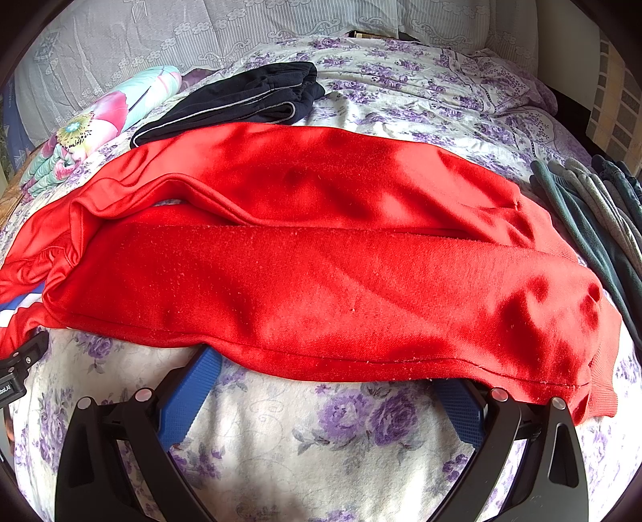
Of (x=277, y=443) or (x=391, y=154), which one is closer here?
(x=277, y=443)

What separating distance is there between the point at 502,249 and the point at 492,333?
0.036 meters

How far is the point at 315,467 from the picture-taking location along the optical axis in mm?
72

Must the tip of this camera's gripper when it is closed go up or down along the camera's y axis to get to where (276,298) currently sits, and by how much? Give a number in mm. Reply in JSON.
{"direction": "up", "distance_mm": 28}

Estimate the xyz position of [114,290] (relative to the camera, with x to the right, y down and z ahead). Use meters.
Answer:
(-0.110, 0.009, 0.097)

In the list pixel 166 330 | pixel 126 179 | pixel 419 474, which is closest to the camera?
pixel 419 474

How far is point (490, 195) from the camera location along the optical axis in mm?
141

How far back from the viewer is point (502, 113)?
1.043 feet

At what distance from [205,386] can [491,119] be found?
0.535 metres

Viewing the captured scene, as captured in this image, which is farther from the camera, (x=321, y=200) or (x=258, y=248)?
(x=321, y=200)

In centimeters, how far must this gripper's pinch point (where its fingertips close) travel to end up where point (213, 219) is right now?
9.6

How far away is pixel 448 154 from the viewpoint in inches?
5.87

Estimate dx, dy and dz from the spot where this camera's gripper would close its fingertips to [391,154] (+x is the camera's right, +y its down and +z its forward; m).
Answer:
(0.040, -0.108, 0.002)

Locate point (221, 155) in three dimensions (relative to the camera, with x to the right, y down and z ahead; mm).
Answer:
(-77, -90, 161)

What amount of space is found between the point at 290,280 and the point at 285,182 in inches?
2.90

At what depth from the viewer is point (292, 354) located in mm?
90

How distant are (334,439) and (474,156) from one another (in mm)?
286

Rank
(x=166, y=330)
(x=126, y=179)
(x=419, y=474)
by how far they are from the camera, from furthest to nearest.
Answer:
(x=126, y=179) → (x=166, y=330) → (x=419, y=474)

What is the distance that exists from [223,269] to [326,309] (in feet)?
0.143

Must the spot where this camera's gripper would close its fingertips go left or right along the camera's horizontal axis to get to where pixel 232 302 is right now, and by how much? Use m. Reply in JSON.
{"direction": "left", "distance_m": 0.036}

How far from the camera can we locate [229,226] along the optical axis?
0.338ft

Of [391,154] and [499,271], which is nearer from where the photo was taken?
[499,271]

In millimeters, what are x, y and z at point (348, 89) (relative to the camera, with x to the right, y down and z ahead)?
(44, -316, 335)

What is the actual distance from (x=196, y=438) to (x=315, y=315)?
72mm

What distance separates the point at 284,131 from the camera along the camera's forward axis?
167 millimetres

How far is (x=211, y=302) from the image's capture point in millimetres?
93

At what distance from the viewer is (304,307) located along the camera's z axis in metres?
0.088
